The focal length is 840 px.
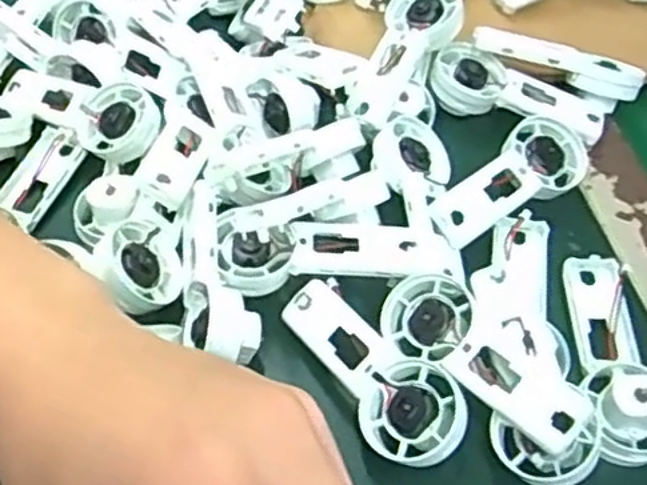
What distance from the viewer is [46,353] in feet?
0.724

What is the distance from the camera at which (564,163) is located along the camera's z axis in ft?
1.363

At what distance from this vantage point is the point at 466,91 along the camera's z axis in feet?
1.455

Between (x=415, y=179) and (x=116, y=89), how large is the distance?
157 millimetres

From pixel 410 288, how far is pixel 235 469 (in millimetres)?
191

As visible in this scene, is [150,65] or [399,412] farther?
[150,65]

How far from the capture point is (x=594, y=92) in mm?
451

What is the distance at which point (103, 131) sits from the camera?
16.27 inches

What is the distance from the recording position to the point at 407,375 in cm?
33.0

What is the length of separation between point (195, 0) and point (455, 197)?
196 mm

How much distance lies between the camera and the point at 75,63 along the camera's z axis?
43.4cm

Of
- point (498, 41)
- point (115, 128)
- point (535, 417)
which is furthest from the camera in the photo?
point (498, 41)

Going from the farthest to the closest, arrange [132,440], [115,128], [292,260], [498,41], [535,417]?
[498,41] > [115,128] > [292,260] > [535,417] > [132,440]

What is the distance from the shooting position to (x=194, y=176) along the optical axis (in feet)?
1.240

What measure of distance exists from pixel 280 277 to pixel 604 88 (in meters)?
0.213

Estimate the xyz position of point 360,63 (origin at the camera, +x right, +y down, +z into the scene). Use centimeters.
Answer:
(1.8, -8.6, 40.0)

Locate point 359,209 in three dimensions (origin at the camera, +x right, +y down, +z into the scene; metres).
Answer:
(0.016, -0.015, 0.383)

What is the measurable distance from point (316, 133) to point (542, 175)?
11.1 cm

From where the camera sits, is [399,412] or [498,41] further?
[498,41]

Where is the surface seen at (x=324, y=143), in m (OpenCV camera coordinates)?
(0.001, -0.047, 0.400)

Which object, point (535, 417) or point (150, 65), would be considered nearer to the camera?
point (535, 417)

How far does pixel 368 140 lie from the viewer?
1.372 ft

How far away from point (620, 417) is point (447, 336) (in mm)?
74
